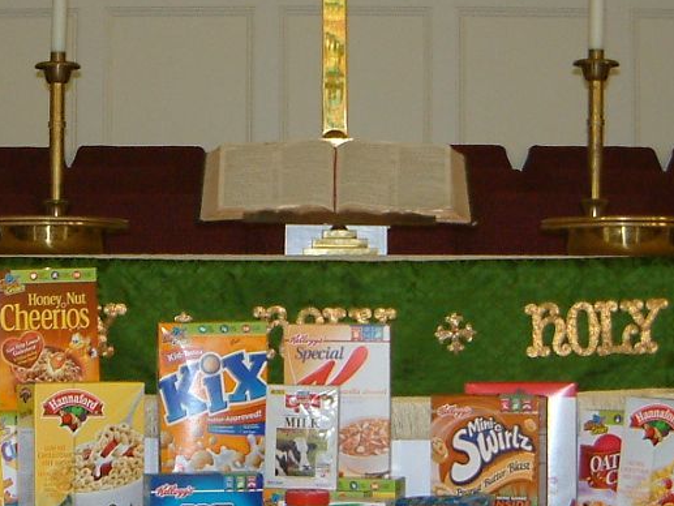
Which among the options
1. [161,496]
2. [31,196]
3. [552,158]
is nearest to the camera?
[161,496]

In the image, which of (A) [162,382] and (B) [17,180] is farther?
(B) [17,180]

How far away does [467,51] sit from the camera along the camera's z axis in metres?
6.84

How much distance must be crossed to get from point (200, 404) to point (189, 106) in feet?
14.6

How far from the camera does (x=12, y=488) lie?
7.95 feet

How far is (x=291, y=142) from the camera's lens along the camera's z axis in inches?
110

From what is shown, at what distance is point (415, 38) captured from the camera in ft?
22.5

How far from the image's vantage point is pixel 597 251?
2740mm

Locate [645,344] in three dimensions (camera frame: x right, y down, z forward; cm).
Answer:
(58, 17, 262)

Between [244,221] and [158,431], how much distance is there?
1.61 feet

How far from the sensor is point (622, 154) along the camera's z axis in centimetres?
615

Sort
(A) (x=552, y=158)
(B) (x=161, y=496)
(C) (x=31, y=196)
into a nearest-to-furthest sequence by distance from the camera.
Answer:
1. (B) (x=161, y=496)
2. (C) (x=31, y=196)
3. (A) (x=552, y=158)

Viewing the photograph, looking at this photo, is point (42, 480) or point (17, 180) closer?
point (42, 480)

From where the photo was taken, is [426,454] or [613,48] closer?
[426,454]

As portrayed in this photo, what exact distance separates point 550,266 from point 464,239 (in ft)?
6.37

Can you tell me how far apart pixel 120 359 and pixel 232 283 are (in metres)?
0.26

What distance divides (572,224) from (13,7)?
4709 mm

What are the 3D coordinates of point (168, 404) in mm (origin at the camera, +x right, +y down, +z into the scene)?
(-302, 273, 2490)

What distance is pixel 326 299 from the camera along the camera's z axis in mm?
2614

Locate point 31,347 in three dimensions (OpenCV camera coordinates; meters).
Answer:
(-0.55, 0.17, 2.49)

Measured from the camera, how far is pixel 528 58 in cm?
684

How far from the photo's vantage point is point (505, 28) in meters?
6.85

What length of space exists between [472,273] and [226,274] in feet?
1.52
